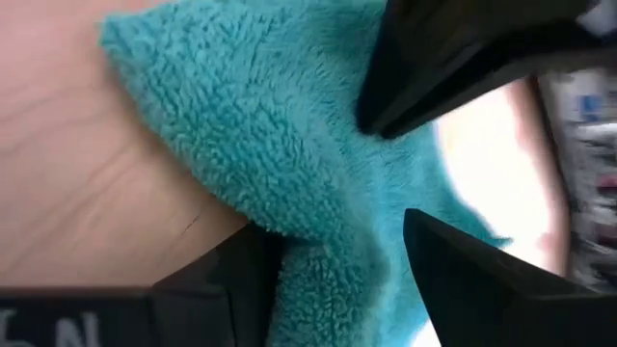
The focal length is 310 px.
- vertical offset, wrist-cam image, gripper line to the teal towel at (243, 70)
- 0.051 m up
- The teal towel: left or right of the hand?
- Left
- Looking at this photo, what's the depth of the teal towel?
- Approximately 0.090 m
